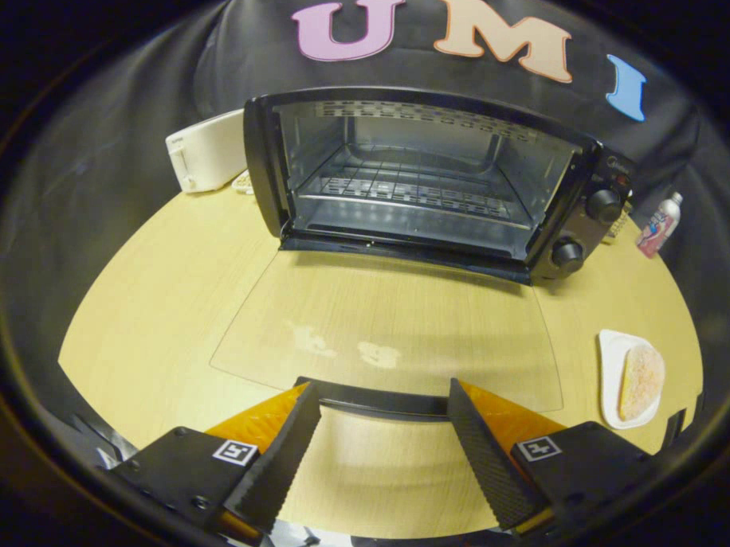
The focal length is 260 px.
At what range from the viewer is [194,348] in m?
0.201

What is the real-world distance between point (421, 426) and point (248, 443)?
136mm

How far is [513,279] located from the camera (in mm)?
235

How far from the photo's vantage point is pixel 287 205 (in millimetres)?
241

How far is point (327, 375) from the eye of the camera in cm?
19.1

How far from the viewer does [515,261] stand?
23.7 cm

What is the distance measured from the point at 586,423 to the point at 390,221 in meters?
0.258

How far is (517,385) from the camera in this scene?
176mm

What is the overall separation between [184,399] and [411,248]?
0.901 feet

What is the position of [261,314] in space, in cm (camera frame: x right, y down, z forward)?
(-9.8, 4.3, 23.1)

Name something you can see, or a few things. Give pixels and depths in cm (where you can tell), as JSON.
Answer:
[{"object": "small bottle", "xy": [660, 224]}, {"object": "white toaster", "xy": [207, 150], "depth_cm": 34.8}, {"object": "white plate", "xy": [610, 356]}, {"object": "black toaster oven", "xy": [423, 177], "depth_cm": 36.1}, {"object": "pale toasted slice", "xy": [641, 381]}]

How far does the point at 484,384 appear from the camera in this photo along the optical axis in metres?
0.180

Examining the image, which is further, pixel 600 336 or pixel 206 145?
pixel 206 145

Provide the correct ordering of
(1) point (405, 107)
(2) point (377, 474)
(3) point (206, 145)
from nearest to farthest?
(2) point (377, 474) < (1) point (405, 107) < (3) point (206, 145)

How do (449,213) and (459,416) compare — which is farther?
(449,213)

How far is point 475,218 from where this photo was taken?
0.249 m

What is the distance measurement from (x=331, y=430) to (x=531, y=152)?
37.2 centimetres

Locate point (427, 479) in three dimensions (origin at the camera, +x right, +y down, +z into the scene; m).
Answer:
(0.040, 0.168, 0.124)
